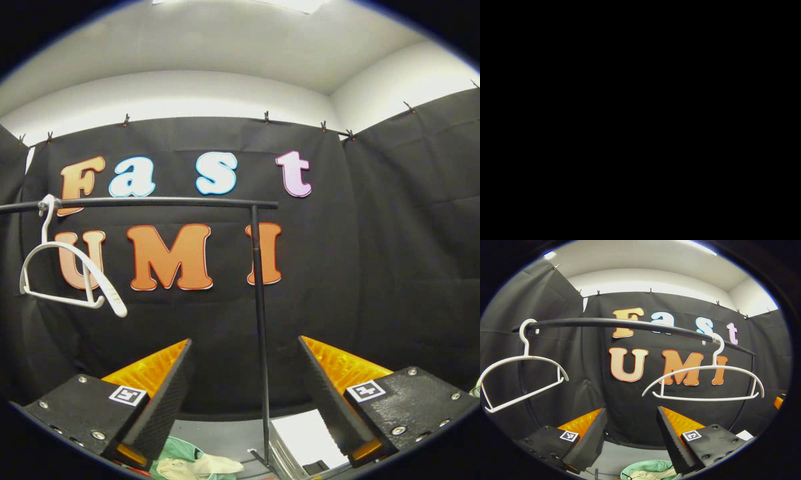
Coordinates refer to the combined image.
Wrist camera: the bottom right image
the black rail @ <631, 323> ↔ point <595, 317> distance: 38.5 inches
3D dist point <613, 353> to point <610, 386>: 14.2 inches
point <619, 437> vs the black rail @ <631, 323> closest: the black rail @ <631, 323>
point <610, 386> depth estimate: 37.9 inches
